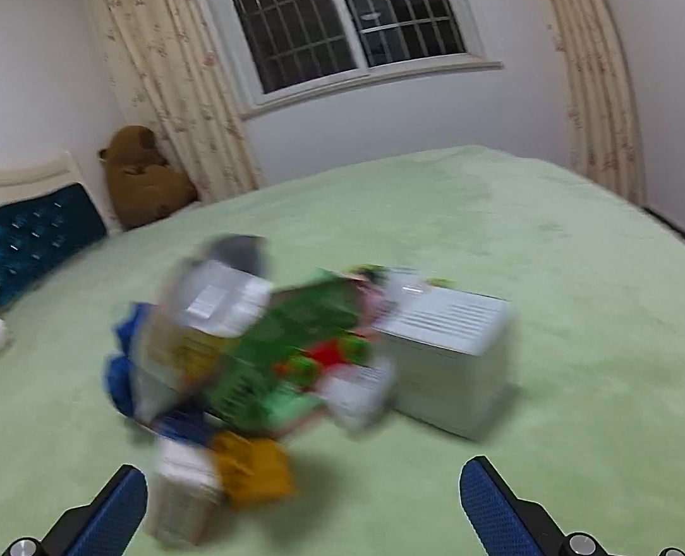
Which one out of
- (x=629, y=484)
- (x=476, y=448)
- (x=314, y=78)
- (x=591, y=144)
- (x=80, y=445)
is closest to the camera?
(x=629, y=484)

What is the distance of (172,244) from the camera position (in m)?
1.089

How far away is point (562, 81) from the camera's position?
1740 millimetres

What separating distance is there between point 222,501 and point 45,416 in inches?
12.87

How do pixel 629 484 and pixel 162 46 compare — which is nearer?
pixel 629 484

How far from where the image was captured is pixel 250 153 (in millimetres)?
2205

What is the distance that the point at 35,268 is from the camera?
1.360 metres

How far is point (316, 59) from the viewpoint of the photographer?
2230 millimetres

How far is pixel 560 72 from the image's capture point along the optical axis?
5.687ft

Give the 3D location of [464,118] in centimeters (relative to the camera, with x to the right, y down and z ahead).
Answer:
(68.5, -92.1, 200.1)

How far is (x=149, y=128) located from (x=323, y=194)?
1.770m

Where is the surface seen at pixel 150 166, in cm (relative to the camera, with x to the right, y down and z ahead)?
(-113.5, -73.2, 211.3)

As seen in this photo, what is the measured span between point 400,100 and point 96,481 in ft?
7.288

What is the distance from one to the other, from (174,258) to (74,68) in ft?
6.632

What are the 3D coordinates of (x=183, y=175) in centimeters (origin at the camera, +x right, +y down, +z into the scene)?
(-96.9, -67.9, 225.9)

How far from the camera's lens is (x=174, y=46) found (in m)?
1.920

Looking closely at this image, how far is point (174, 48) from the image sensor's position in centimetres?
192.6

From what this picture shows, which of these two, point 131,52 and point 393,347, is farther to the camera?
point 131,52

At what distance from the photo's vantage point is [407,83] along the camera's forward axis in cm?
199.7

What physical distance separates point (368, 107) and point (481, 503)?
2.261 metres

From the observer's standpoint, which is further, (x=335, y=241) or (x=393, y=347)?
(x=335, y=241)

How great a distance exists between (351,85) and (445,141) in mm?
615

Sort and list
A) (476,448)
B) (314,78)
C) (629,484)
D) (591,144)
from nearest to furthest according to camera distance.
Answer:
1. (629,484)
2. (476,448)
3. (591,144)
4. (314,78)
